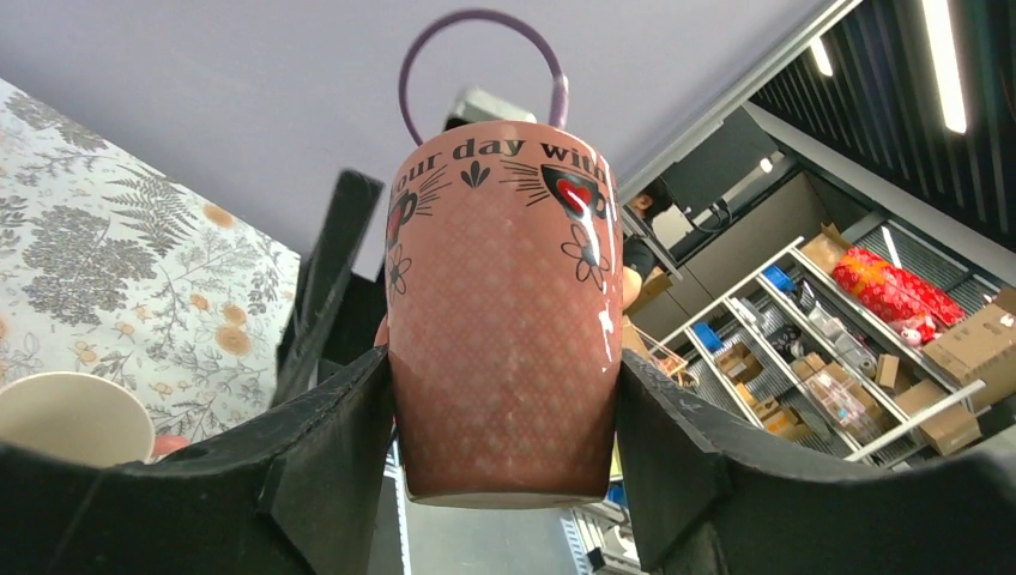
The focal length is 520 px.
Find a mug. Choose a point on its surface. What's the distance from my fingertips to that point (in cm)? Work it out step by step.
Where the fingertips would meet: pixel (502, 358), depth ≈ 14.9 cm
Mug: pixel (502, 236), depth ≈ 11.6 cm
Forward = object depth - fingertip depth = 11.6 - 14.9 = -3.3 cm
Right of the fingertips ≈ 0.0 cm
Down from the fingertips ≈ -3.1 cm
Total distance = √(forward² + right² + down²) = √((-3.3)² + 0.0² + (-3.1)²) = 4.5 cm
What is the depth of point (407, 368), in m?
0.119
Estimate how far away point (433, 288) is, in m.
0.118
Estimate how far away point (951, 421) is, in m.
2.901
